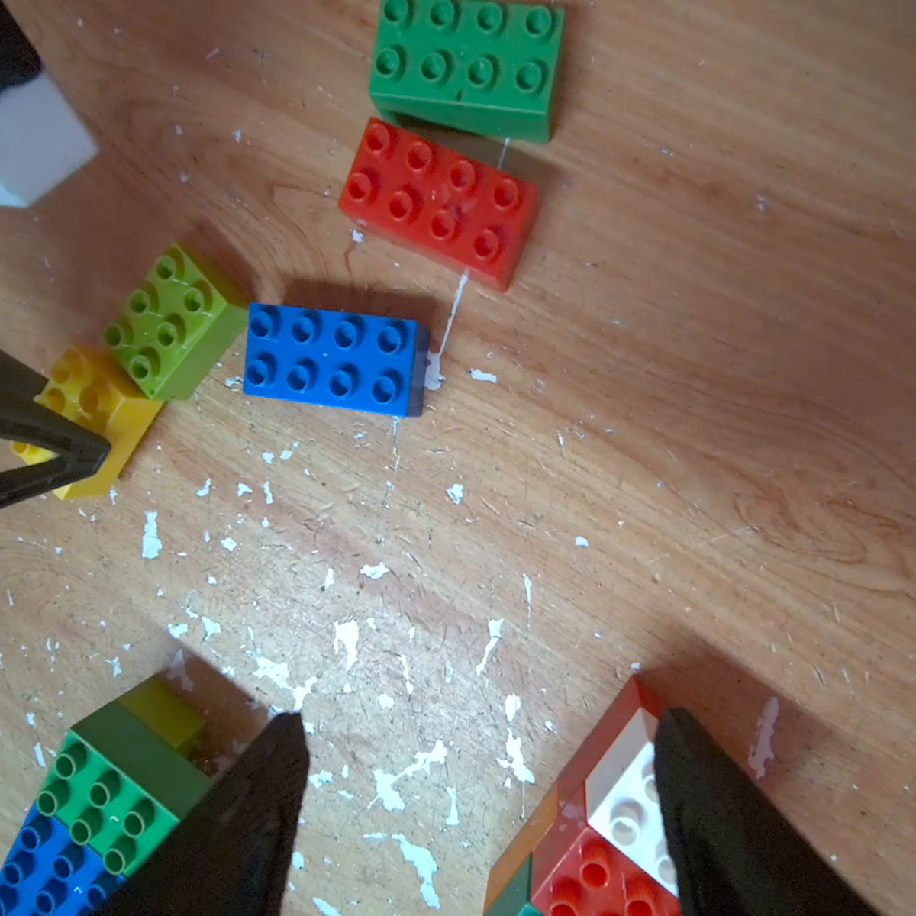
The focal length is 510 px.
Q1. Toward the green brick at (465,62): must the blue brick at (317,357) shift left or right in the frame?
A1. Right.

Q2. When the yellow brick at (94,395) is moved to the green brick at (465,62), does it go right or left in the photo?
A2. Right.

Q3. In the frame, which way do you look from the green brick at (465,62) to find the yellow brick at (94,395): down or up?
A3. Down.

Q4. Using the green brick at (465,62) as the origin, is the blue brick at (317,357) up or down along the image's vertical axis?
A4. Down.

